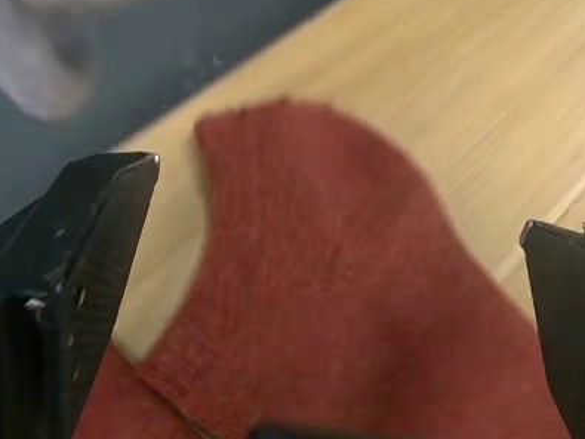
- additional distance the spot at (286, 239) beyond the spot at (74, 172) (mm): 92
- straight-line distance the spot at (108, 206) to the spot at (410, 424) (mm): 113
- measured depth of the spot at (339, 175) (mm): 182
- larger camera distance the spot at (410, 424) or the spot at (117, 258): spot at (410, 424)
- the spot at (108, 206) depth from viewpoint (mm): 76
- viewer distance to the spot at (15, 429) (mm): 67
